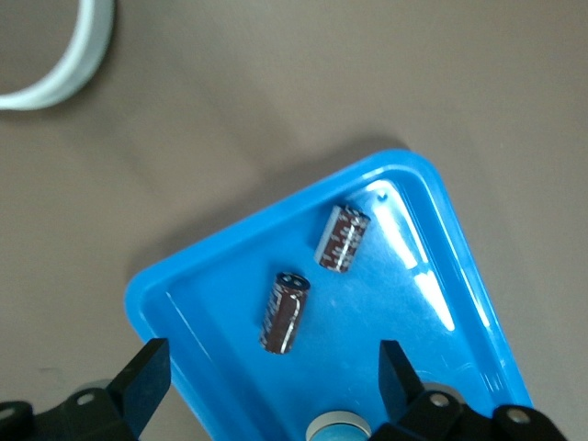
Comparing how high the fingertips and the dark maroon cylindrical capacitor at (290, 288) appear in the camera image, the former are lower.
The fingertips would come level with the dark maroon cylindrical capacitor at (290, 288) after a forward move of 11 cm.
